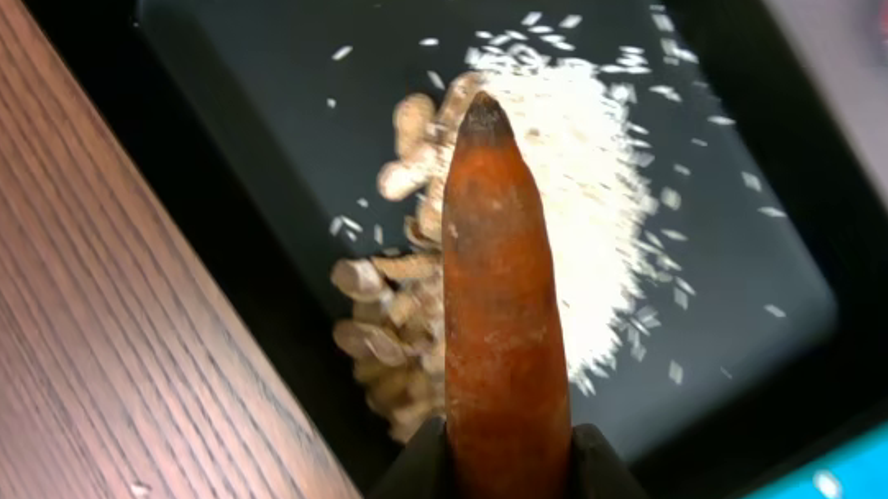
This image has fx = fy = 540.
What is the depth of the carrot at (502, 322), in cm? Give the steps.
Actual size ≈ 1.8 cm
Opposite edges: (447, 325), (558, 320)
Apparent size = sqrt((558 - 447)^2 + (325 - 320)^2) = 111 px
Distance from the camera = focal length * actual size / apparent size = 540 * 1.8 / 111 = 8.8 cm
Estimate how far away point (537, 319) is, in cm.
8.2
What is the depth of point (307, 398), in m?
0.20
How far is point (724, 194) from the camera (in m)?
0.20
